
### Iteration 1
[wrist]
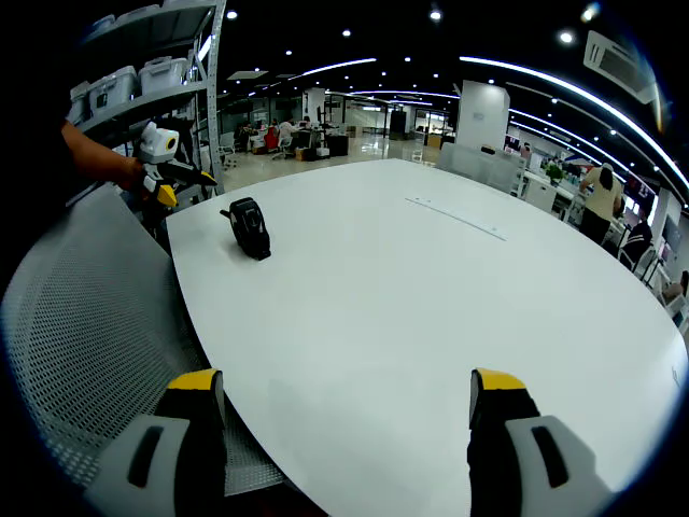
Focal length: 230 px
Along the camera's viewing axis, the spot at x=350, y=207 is 0.536m out.
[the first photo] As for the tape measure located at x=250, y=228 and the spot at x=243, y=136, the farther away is the spot at x=243, y=136.
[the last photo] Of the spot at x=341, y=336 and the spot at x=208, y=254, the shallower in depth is the spot at x=341, y=336.

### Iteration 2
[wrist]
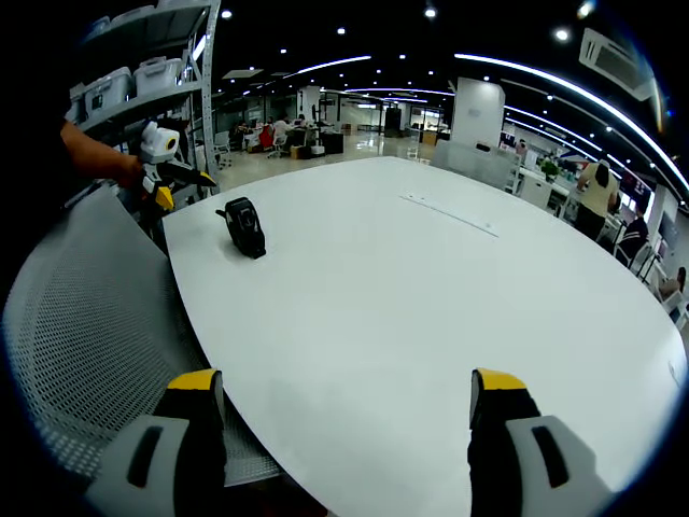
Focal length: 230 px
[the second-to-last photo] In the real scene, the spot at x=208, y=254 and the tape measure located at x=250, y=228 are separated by 0.111m, point to point.

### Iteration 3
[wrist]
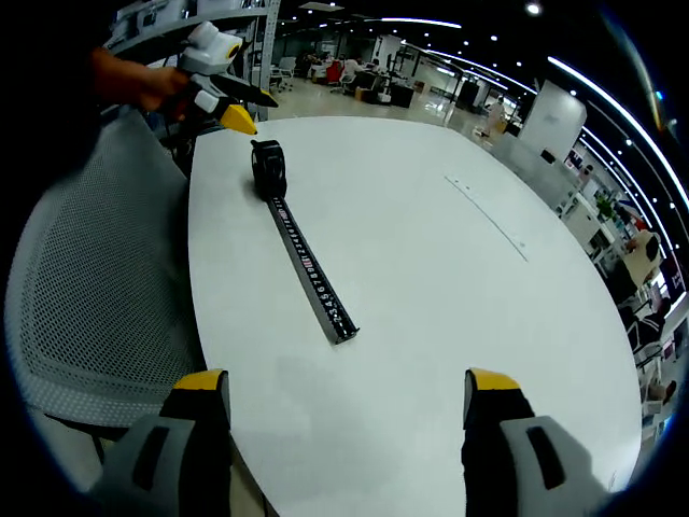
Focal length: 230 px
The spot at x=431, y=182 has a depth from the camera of 0.486m.
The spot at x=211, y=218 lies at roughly 0.308m from the camera.
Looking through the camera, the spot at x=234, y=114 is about 0.202m away.
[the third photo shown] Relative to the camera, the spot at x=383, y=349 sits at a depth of 0.238m.
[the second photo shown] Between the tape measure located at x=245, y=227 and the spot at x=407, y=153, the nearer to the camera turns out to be the tape measure located at x=245, y=227.

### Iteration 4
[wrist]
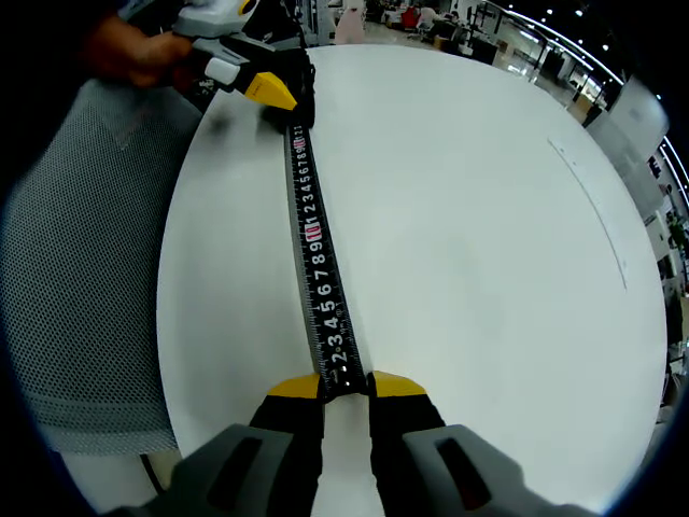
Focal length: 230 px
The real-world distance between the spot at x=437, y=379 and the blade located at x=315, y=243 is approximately 0.118m.
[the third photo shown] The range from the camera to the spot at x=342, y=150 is 0.505m.

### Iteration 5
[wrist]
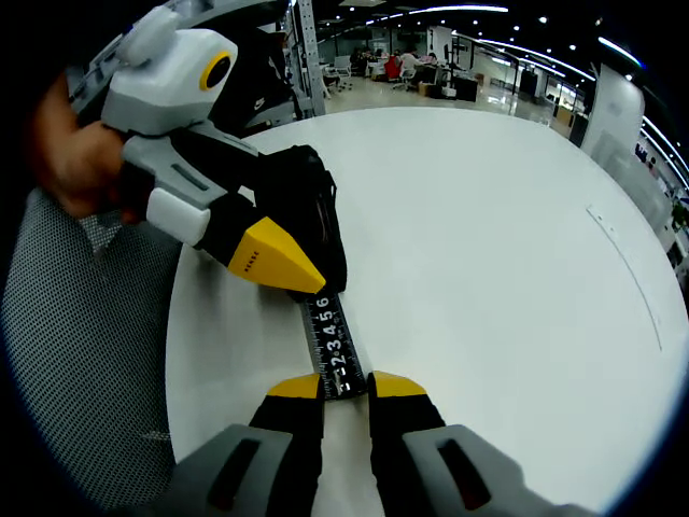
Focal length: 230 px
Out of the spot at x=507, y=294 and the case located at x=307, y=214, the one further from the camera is the spot at x=507, y=294.
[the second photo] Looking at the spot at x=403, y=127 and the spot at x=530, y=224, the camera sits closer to the spot at x=530, y=224.
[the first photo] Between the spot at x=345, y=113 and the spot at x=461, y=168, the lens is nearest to the spot at x=461, y=168.
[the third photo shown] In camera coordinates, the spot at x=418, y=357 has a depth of 0.237m.
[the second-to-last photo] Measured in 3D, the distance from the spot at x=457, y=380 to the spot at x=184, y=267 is 0.223m.
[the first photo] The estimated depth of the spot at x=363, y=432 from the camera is 0.158m.
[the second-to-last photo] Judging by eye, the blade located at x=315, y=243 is 0.141m from the camera.
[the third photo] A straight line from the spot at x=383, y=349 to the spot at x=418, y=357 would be 0.043m long.
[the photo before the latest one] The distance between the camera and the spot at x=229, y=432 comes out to 0.051m.
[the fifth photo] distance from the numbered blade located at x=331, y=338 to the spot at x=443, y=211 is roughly 0.162m
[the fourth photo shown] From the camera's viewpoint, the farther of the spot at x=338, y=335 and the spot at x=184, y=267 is the spot at x=184, y=267.
